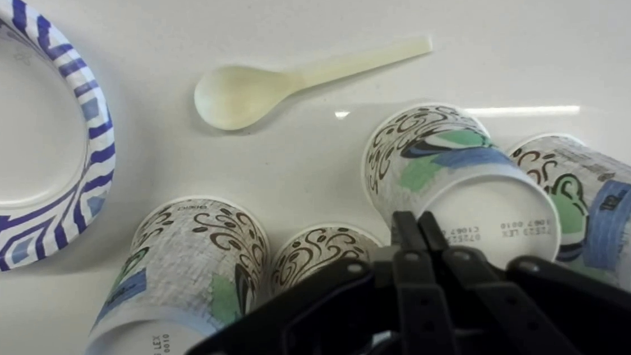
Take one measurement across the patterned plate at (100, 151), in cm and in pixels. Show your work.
True span ≈ 12.3 cm
Edge pixels: (47, 20), (47, 257)
Apparent span = 257 − 20 = 237 px
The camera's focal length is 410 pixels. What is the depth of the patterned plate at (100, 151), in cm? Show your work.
Distance from the camera = focal length × true span / apparent span = 410 × 12.3 / 237 = 21.3 cm
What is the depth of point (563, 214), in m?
0.23
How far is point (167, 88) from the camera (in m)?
0.24
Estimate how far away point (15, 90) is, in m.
0.23
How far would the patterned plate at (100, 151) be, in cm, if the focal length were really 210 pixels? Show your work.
Distance from the camera = focal length × true span / apparent span = 210 × 12.3 / 237 = 10.9 cm
